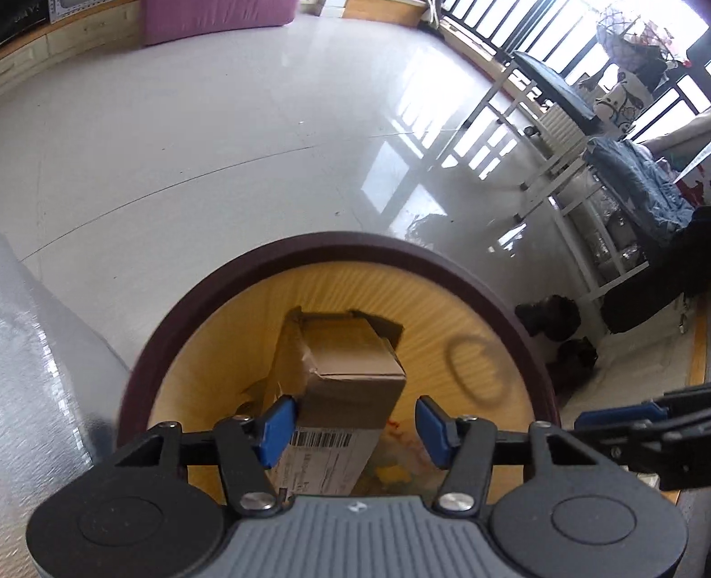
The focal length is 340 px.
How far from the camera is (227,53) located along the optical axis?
1.059 m

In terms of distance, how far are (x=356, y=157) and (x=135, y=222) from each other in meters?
0.634

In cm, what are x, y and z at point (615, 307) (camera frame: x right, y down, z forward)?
(71.4, 2.9, 73.2)

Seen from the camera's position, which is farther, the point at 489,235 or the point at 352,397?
the point at 489,235

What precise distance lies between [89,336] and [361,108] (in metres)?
1.084

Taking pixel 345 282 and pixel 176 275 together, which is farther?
pixel 176 275

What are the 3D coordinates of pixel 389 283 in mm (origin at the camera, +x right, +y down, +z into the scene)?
(21, -3, 207)

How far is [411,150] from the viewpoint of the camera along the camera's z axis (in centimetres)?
107.0

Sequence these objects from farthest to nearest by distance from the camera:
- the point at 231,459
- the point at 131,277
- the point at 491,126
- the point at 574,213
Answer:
the point at 491,126
the point at 574,213
the point at 131,277
the point at 231,459

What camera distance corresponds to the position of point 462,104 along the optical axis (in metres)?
1.395

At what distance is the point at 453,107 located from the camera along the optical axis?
133.7 cm

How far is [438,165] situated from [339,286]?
1018 mm

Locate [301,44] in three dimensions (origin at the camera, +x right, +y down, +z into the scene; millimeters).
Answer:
(-245, -1125, 1237)

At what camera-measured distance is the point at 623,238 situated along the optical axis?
3.434 ft

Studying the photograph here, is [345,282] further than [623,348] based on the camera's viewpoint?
No

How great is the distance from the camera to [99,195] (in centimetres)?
66.0

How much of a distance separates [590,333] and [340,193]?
943 millimetres

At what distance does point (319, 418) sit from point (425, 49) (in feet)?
7.073

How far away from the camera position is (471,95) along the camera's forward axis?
1.488 m

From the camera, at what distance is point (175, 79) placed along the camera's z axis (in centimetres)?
91.7

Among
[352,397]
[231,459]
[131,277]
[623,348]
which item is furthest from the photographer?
[623,348]

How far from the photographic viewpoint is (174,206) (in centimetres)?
71.4

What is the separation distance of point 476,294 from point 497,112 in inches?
51.19
